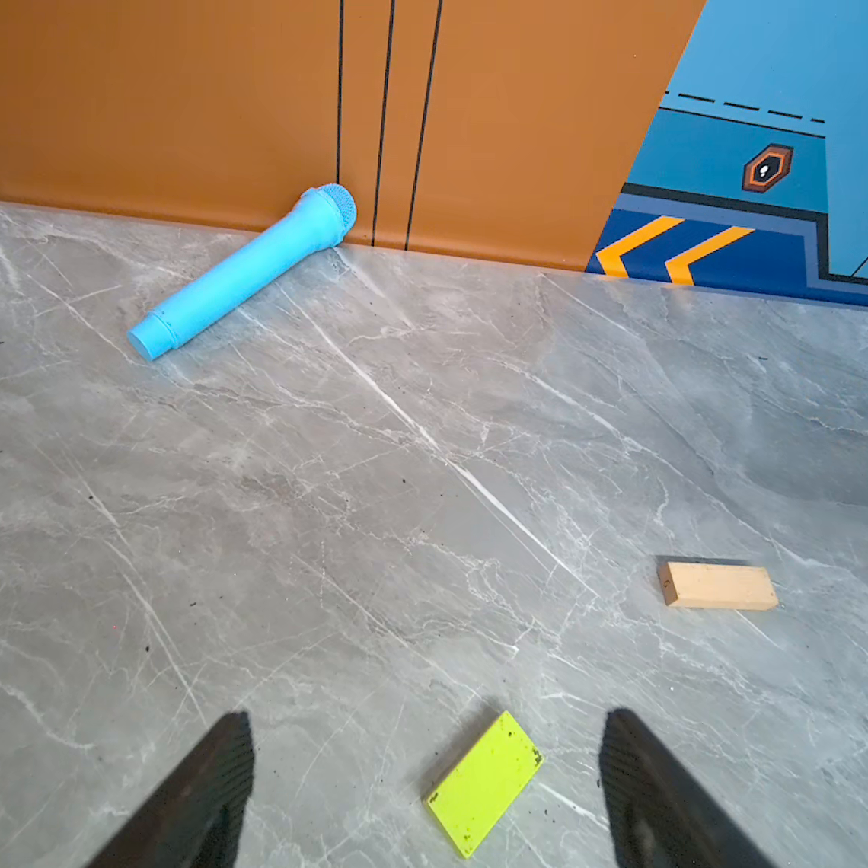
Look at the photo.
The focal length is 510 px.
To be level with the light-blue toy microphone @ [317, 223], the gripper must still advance 43.0 cm.
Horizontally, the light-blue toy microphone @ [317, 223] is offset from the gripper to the left.
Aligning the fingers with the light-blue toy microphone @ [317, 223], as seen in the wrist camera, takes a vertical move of 5.0 cm up.
